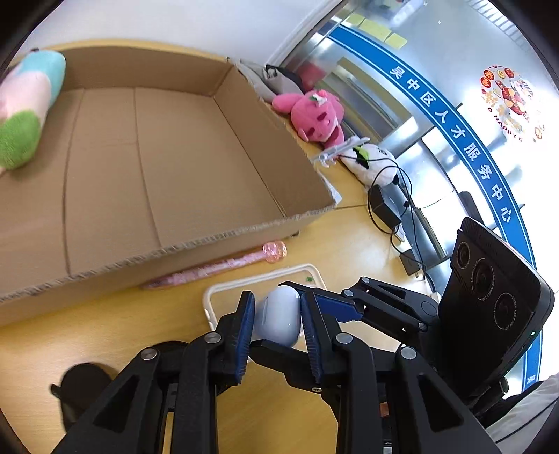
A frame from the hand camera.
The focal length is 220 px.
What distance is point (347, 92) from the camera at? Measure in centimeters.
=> About 70.1 centimeters
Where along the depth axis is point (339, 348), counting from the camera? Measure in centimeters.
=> About 7.6 centimeters
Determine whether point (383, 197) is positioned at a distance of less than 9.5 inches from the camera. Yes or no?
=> No
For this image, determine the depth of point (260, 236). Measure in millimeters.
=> About 175 millimeters
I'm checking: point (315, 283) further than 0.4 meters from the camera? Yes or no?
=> No
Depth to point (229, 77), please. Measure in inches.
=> About 12.5 inches
